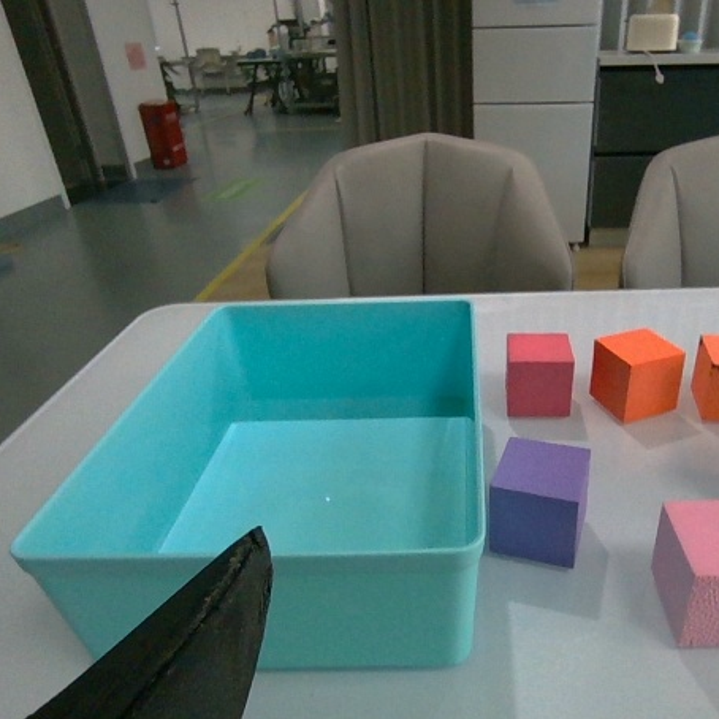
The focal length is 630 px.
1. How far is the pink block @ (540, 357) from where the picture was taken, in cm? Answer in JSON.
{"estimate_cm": 56.2}
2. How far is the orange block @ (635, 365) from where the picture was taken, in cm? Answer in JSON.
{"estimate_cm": 54.4}
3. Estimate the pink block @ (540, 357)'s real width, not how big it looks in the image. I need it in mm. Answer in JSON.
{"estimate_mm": 57}
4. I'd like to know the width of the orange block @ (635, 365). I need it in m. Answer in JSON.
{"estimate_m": 0.077}
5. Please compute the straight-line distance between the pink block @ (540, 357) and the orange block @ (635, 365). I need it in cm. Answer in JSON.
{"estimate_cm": 8.2}
